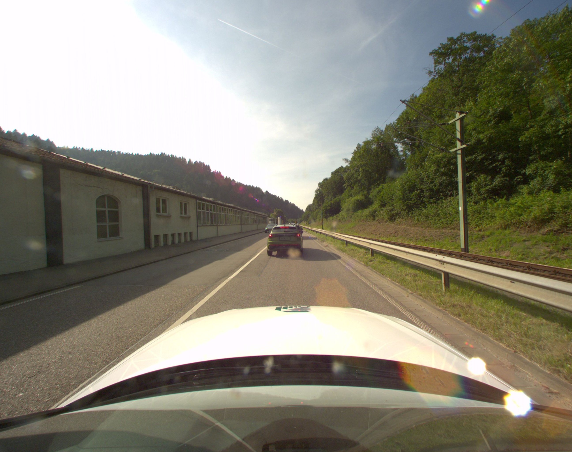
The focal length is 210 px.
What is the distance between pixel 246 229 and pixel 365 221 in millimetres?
23386

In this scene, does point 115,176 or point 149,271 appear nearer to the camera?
point 149,271

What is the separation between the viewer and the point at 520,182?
771 inches

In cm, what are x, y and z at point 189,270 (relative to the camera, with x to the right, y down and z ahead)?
(-331, 149, 703)

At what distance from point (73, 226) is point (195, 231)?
11.1m

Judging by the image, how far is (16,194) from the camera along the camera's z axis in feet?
23.3

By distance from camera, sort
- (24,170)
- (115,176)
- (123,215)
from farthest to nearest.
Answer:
(123,215) > (115,176) > (24,170)

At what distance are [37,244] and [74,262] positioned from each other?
132 centimetres

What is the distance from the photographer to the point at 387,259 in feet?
24.0

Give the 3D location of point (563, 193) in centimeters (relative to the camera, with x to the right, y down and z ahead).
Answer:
(1847, -207, 1443)

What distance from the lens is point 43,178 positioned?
7.90 metres

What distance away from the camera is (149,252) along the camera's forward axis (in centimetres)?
1167

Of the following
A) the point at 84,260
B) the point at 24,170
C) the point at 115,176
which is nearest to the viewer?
the point at 24,170

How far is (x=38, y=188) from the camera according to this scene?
773cm

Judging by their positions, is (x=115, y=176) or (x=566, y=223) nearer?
(x=115, y=176)

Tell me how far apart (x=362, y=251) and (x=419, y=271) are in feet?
11.6

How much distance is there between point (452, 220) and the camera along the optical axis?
2007 cm

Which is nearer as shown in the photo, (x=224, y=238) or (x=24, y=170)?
(x=24, y=170)

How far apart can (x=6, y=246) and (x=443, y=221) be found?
28.1m

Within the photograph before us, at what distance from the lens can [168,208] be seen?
15.9 meters

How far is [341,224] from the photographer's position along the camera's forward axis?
56.3 m

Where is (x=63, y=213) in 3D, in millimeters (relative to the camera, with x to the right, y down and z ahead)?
(-9048, -448, 8544)

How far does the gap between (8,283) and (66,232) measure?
3.73 meters
